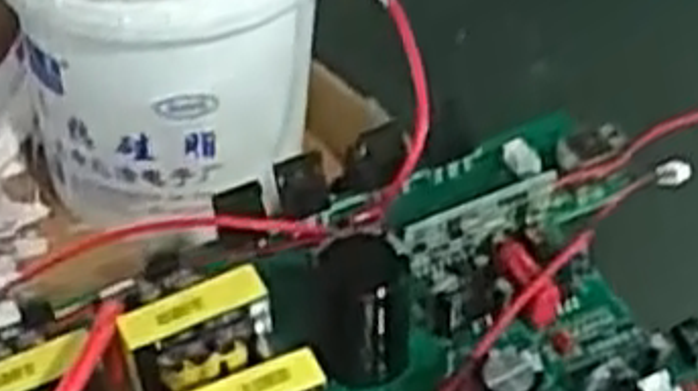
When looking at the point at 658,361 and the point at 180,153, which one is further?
the point at 180,153

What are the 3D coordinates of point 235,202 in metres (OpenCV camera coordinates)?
(-0.034, 0.002, 0.396)

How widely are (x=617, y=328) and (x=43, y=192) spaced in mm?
251

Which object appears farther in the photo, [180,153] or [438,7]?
[438,7]

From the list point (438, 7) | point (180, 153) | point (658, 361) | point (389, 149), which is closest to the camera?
point (658, 361)

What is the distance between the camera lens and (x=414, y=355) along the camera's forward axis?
1.245 ft

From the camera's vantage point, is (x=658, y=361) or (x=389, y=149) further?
(x=389, y=149)

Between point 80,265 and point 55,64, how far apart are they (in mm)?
112

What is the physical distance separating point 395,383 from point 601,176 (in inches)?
3.61

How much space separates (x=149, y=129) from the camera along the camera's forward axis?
476mm

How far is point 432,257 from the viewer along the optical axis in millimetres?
387

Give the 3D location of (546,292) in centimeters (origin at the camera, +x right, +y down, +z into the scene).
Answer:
(5.4, 2.7, 37.5)

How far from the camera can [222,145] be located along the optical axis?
496 millimetres

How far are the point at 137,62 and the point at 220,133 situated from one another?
0.168ft

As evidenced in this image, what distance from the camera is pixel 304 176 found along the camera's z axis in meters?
0.405

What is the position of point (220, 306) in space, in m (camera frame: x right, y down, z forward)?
(-0.034, 0.030, 0.349)

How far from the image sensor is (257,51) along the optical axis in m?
0.472

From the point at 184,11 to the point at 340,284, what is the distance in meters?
0.137

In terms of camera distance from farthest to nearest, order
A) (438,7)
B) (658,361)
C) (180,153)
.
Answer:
(438,7) > (180,153) > (658,361)

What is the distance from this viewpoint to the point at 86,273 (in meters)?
0.388

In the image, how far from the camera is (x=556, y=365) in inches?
14.77

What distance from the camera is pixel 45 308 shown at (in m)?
0.381

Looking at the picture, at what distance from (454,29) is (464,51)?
33 millimetres
